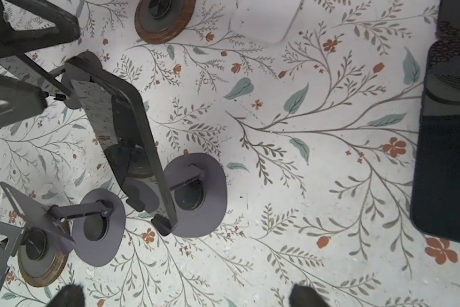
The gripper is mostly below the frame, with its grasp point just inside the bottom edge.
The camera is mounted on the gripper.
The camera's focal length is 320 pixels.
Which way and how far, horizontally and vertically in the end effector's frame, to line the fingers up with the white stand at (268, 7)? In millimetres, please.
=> right: 90 mm; up: 39 mm
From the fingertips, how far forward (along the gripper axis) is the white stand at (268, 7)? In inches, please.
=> around 11.6 in
